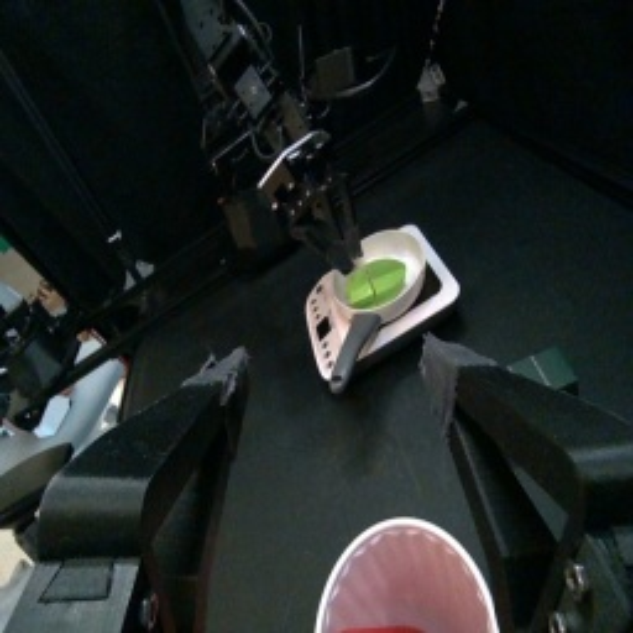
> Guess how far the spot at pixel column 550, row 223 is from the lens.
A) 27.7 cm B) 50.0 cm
B)
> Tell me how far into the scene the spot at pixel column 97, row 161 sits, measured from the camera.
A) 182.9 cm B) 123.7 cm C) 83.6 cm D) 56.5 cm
C)
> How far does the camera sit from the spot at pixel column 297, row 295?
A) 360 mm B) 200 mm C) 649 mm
C)
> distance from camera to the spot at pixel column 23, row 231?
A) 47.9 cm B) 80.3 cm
B)
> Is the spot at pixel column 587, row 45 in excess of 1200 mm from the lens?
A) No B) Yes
A)
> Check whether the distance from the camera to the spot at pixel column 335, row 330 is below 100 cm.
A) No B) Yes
B)
